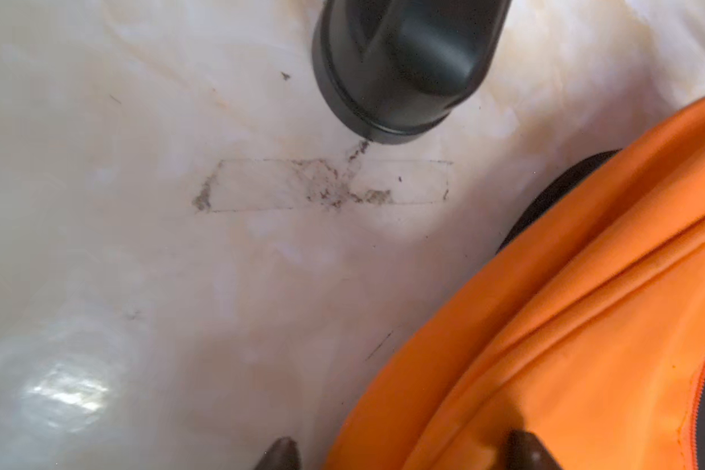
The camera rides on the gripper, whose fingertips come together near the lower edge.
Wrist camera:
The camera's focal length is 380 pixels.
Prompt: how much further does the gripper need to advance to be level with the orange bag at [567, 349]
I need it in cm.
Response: Still 0.8 centimeters.

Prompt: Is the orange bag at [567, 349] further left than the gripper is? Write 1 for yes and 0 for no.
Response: 0

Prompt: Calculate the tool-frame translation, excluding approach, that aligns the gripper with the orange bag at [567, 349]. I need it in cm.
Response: Go 4.0 centimeters right and 2.6 centimeters up.

